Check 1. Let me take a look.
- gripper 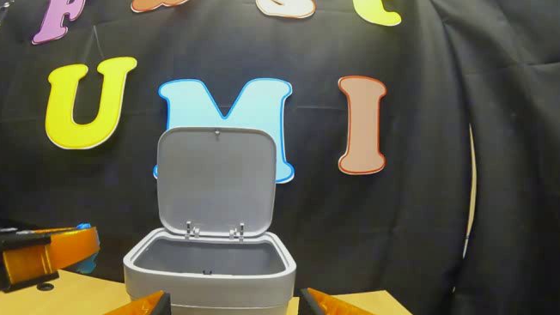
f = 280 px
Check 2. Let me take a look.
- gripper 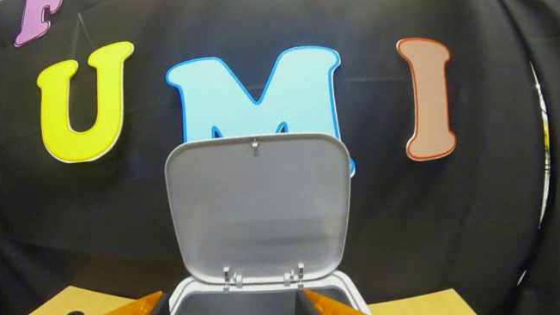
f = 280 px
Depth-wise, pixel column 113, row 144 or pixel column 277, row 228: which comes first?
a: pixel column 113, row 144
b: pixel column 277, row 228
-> b
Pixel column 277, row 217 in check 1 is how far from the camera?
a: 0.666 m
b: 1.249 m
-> a
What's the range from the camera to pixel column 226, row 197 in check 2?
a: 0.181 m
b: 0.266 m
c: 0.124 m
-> b
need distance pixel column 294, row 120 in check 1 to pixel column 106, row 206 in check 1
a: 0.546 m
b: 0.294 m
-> a
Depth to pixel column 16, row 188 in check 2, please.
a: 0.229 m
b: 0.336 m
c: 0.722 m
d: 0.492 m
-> d
